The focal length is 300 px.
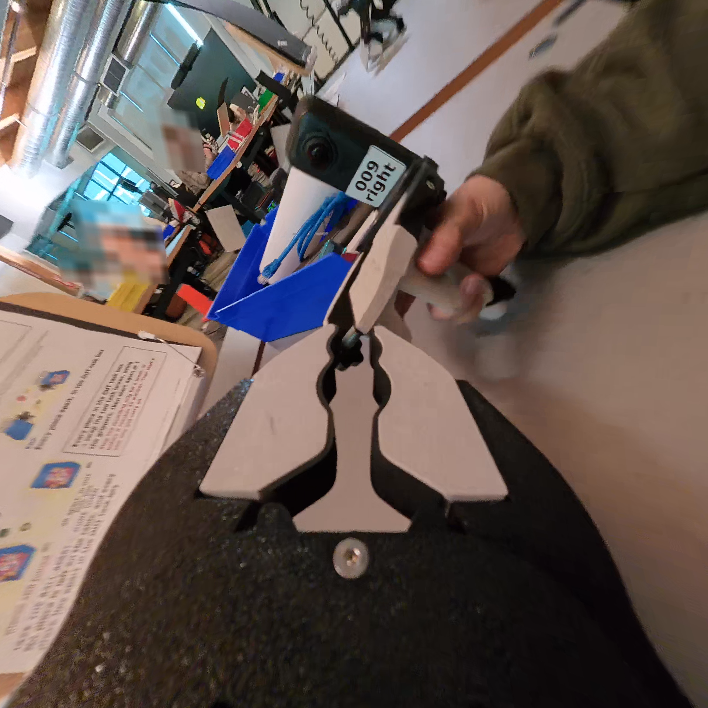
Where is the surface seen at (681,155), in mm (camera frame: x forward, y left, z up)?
(179, -198, 120)

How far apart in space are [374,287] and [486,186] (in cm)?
12.8

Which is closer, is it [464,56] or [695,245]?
[695,245]

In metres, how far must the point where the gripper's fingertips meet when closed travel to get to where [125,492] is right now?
0.276

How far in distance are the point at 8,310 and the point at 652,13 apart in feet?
1.921

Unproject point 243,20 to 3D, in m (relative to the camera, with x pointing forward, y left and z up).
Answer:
(0.841, 0.313, 0.944)

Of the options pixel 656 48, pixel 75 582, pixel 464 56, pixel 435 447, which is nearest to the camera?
pixel 435 447

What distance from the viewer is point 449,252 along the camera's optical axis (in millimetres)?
153

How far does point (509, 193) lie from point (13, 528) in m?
0.448

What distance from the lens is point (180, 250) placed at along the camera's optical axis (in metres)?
2.005

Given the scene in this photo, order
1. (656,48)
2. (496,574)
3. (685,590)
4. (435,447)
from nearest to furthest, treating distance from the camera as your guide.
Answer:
(496,574) < (435,447) < (685,590) < (656,48)

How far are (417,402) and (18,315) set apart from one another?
1.491 ft

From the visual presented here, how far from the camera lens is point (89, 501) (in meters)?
0.258

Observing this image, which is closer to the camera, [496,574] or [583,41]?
[496,574]

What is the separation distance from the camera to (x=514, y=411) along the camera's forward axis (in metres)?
0.208

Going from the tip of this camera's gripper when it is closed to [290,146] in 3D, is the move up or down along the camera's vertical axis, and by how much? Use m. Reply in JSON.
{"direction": "up", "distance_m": 0.132}

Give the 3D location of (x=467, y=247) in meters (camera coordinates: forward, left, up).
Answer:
(0.214, -0.082, 0.076)

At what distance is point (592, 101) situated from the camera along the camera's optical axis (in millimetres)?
187

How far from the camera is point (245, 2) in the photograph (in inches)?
186.16

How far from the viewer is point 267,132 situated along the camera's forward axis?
3450 mm

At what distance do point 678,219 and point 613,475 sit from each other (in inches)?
7.14

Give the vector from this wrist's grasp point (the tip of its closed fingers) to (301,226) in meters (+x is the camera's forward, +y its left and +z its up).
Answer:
(0.226, 0.065, 0.147)

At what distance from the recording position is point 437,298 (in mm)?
156

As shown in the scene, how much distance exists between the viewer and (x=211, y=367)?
0.378 m

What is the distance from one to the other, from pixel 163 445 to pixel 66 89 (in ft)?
24.782

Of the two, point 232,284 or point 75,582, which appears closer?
point 75,582

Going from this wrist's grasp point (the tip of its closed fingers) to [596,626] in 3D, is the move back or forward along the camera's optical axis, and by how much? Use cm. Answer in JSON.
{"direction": "back", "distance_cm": 9.9}
